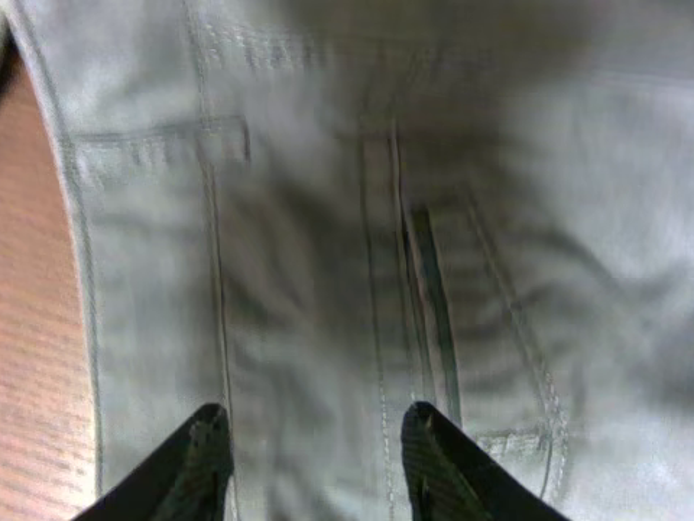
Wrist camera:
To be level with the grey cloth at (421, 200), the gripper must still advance 59 mm.
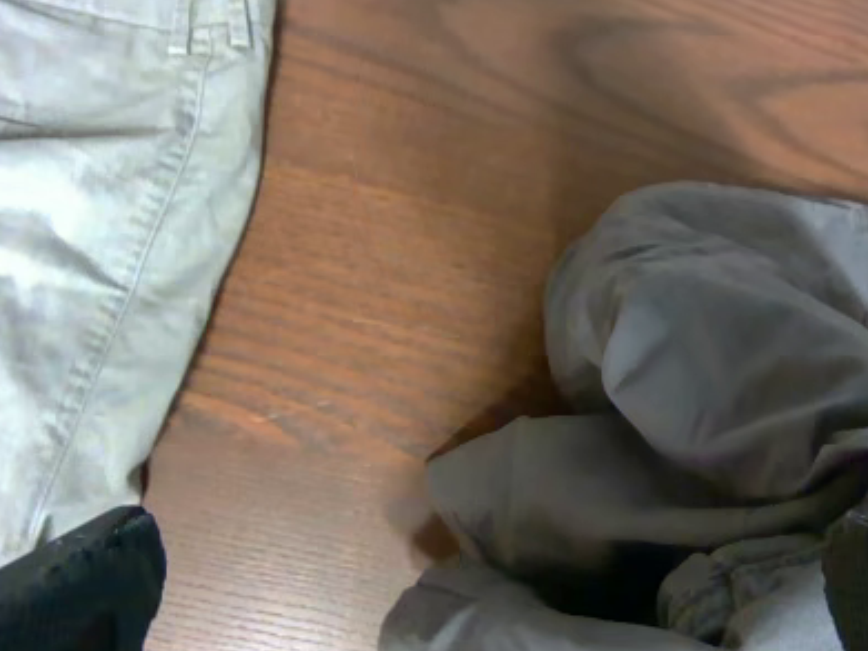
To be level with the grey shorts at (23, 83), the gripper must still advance 286 mm.
